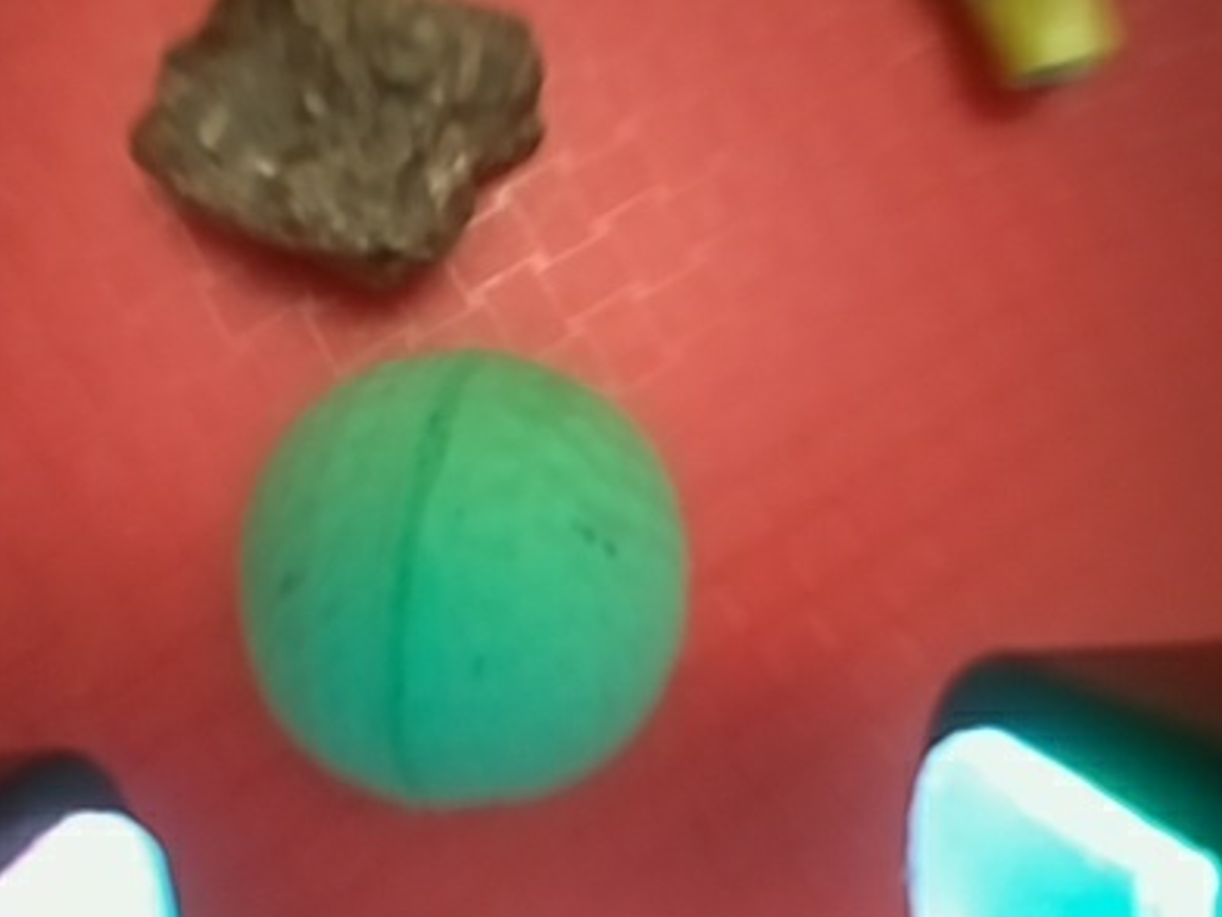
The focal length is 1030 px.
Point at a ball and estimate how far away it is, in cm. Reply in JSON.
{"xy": [462, 528], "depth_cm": 7.6}
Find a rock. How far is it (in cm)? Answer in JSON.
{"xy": [338, 116], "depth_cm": 8.6}
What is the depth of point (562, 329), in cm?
11.4
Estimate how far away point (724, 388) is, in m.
0.117
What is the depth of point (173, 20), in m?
0.108
